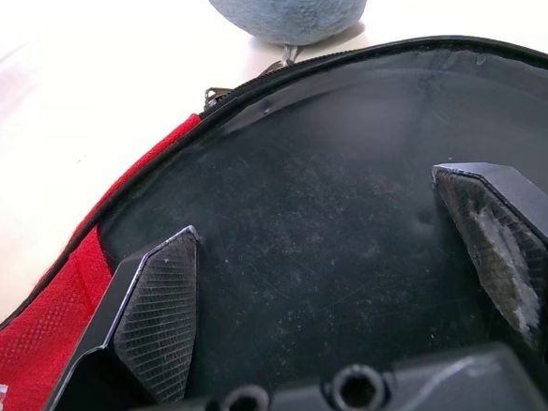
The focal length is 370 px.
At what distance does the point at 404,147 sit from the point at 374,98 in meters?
0.023

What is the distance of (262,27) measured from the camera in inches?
6.34

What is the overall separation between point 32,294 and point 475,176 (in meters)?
0.134

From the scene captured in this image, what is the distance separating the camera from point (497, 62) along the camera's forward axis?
0.123 meters

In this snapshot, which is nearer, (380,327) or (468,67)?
(380,327)

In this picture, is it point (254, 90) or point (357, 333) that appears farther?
point (254, 90)

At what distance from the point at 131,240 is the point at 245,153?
0.045 metres

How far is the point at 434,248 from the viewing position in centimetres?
9.4

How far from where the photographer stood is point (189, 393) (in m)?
0.087

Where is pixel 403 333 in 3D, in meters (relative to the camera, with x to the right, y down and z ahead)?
(0.030, 0.030, 0.085)

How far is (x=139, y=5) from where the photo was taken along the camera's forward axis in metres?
0.214

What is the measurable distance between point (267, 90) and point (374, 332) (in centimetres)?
8.7

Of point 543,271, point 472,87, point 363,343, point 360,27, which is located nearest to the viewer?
point 543,271

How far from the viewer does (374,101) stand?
0.123 m

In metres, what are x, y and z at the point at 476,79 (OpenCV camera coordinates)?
(0.068, -0.042, 0.121)

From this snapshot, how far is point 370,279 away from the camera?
9.4 centimetres

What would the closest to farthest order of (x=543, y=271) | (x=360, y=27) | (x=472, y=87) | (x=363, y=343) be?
(x=543, y=271) → (x=363, y=343) → (x=472, y=87) → (x=360, y=27)

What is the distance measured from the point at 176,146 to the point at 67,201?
46 mm

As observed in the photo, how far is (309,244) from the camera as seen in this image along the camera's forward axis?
0.336ft

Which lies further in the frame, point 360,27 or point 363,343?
point 360,27

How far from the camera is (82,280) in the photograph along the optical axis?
10.1cm

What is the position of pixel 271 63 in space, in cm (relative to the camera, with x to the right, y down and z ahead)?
(-0.1, -6.5, 16.7)

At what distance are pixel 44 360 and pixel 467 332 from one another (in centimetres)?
10.2
